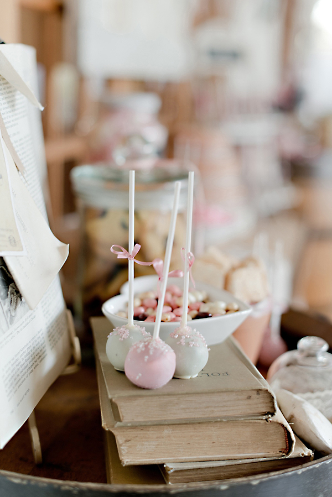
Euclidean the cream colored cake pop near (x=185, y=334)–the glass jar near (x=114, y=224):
27.2cm.
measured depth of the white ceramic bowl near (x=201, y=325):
59.4cm.
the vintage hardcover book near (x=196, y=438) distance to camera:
53.9cm.
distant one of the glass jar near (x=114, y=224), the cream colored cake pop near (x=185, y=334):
The glass jar.
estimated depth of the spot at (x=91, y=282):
82.3cm.
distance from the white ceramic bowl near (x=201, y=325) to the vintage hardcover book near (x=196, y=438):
9.8cm.
